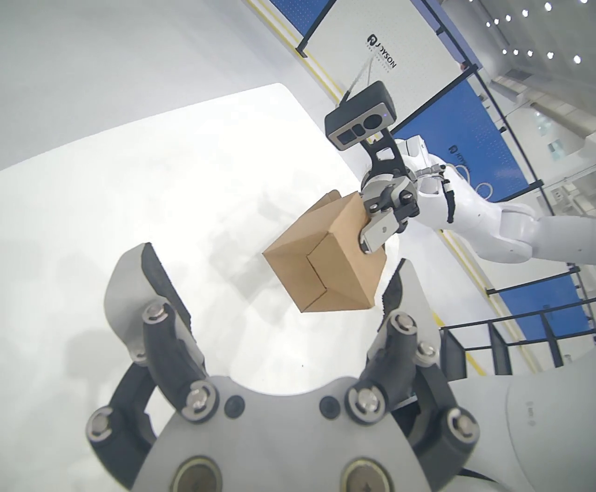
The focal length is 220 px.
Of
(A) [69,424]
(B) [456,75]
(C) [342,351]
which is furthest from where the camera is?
(B) [456,75]

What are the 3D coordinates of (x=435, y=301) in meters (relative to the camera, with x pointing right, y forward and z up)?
(1.477, 2.131, -0.506)

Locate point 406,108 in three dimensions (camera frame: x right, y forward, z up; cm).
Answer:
(133.9, 236.9, 155.8)

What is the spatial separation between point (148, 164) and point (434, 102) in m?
2.993

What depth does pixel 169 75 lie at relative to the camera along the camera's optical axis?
46.90 inches

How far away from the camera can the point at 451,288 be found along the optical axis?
8.154ft

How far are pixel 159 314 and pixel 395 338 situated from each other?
8.0 cm

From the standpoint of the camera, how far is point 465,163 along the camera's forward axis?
244.2 centimetres

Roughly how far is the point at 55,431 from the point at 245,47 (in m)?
2.490

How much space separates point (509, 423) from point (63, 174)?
71.3 centimetres

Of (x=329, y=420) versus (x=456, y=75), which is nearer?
(x=329, y=420)

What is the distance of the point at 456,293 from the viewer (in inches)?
98.78

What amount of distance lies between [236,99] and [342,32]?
8.939 ft

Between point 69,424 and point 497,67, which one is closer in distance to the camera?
point 69,424

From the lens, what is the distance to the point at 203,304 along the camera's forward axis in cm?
26.6

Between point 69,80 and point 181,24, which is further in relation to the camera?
point 181,24

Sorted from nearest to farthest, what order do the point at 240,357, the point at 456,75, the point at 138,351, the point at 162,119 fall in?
the point at 138,351 → the point at 240,357 → the point at 162,119 → the point at 456,75

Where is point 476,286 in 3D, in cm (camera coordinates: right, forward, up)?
(271.1, 303.0, -52.1)

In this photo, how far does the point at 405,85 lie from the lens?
2.243m

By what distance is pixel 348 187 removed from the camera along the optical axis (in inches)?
24.35

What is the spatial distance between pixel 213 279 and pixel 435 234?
334.3cm

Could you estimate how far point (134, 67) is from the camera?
1.070m

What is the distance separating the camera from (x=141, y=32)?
1181mm
